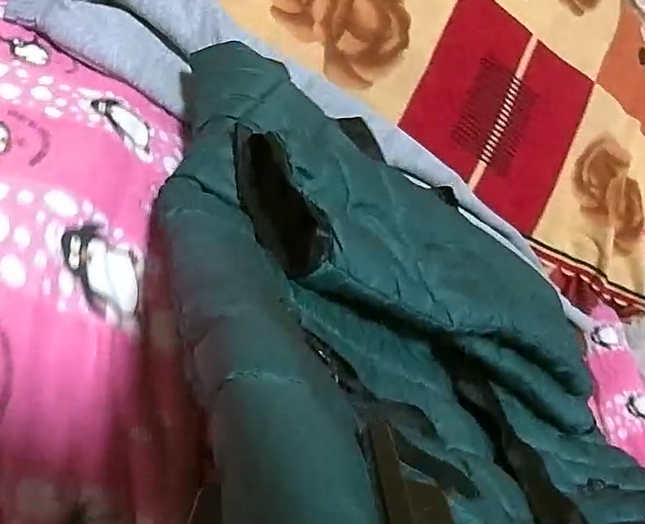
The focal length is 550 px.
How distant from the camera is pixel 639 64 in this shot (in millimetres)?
776

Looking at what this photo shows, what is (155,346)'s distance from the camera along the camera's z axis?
25.4 centimetres

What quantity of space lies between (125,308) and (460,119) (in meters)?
0.56

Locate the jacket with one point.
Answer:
(396, 335)

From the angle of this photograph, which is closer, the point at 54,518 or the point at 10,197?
the point at 54,518

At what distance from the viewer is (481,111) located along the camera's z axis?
2.293 ft

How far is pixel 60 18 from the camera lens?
381 millimetres

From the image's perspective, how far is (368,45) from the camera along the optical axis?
2.043 feet

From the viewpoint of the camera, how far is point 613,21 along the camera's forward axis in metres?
0.74

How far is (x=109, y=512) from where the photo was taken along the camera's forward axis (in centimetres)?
19.9

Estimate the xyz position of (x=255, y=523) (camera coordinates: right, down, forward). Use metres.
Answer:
(-0.011, 0.041, 0.079)

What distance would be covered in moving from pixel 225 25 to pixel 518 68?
421mm

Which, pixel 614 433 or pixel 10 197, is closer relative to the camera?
pixel 10 197

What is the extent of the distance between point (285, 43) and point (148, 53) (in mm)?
201

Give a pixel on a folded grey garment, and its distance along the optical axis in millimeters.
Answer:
(119, 6), 459 millimeters

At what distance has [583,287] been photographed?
30.88 inches

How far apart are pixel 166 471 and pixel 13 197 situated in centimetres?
15.3

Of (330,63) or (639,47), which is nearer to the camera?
(330,63)

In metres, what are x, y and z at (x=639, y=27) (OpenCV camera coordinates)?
(0.551, -0.425, 0.779)

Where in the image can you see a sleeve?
(287, 441)
